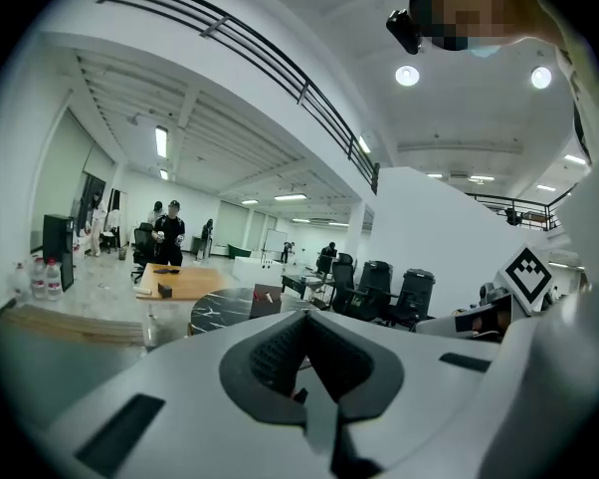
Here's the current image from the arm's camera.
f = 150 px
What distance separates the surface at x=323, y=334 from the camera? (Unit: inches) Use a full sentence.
The depth of the surface at x=323, y=334 is 3.5 in.
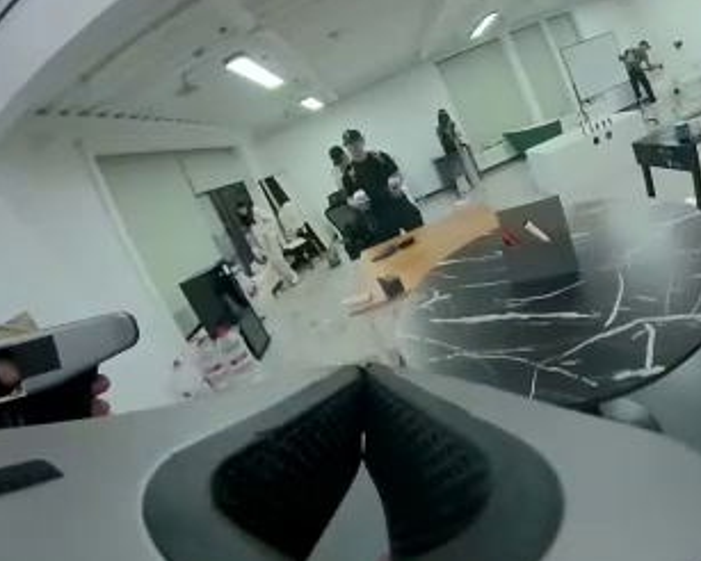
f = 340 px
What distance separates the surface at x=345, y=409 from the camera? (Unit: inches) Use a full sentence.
The depth of the surface at x=345, y=409 is 4.2 in.
